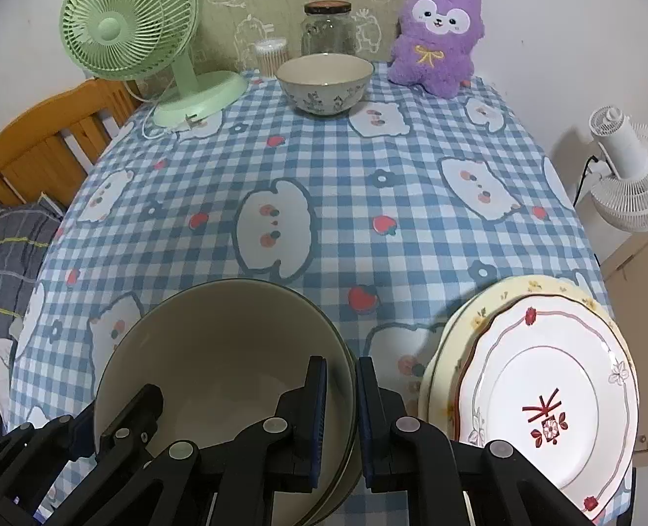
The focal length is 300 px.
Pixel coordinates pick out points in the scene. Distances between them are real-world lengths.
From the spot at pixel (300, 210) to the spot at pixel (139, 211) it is 0.203 meters.
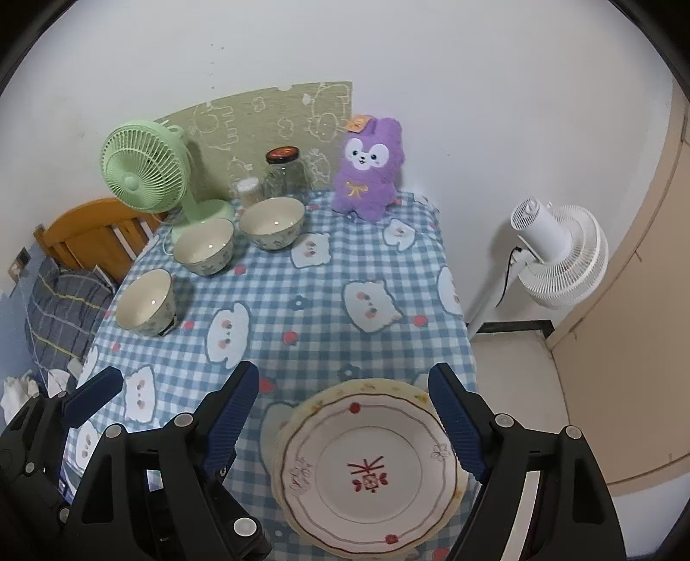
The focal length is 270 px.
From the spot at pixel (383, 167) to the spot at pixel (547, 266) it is 0.469 meters.
